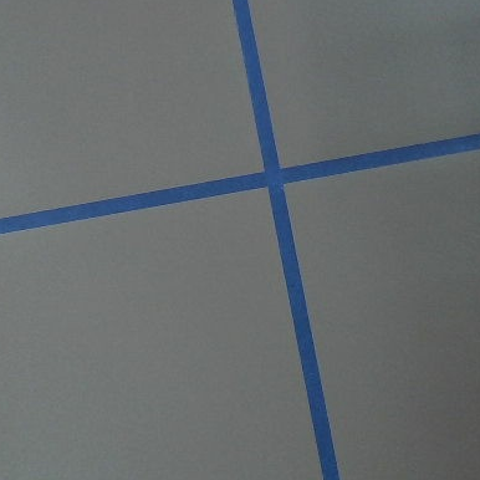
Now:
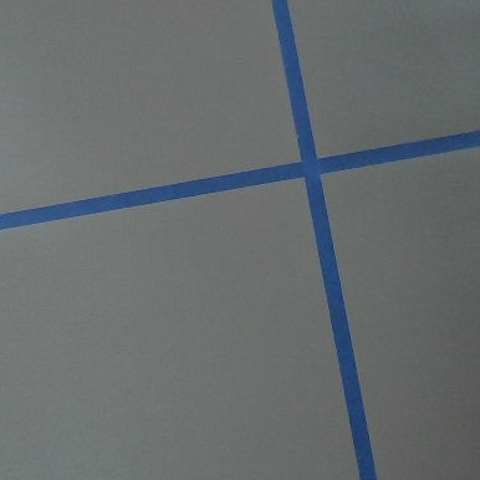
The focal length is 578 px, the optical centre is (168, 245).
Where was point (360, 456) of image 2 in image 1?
[323, 460]
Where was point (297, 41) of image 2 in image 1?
[260, 53]
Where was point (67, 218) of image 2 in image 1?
[33, 228]
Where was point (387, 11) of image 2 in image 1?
[347, 24]
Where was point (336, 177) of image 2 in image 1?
[298, 186]
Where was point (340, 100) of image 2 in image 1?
[301, 110]
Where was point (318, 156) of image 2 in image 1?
[281, 166]
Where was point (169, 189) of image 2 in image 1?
[135, 199]
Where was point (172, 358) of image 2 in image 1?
[138, 367]
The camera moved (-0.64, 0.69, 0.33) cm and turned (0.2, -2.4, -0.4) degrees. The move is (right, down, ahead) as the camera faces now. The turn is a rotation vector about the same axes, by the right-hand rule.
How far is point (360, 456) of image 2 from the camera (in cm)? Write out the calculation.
In image 1: (323, 460)
Lens distortion: small
Without the rotation = (323, 460) rotated by (-0.2, 2.4, 0.4) degrees = (348, 466)
Shift in x = 348 − 360 = -12 px
Pixels from centre = 348 − 168 = 180 px
Depth = (focal length × move right − pixels from centre × move ahead) ÷ shift = (578 × (-0.64) − 180 × 0.33) ÷ (-12) = (-369.92 − 59.4) ÷ (-12) = -429.32 ÷ (-12) = 35.8 cm
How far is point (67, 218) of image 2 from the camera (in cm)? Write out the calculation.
In image 1: (33, 228)
Lens distortion: small
Without the rotation = (33, 228) rotated by (-0.2, 2.4, 0.4) degrees = (58, 229)
Shift in y = 229 − 218 = 11 px
Pixels from centre = 229 − 245 = -16 px
Depth = (focal length × move down − pixels from centre × move ahead) ÷ shift = (578 × 0.69 − (-16) × 0.33) ÷ 11 = (398.82 − (-5.28)) ÷ 11 = 404.1 ÷ 11 = 36.7 cm
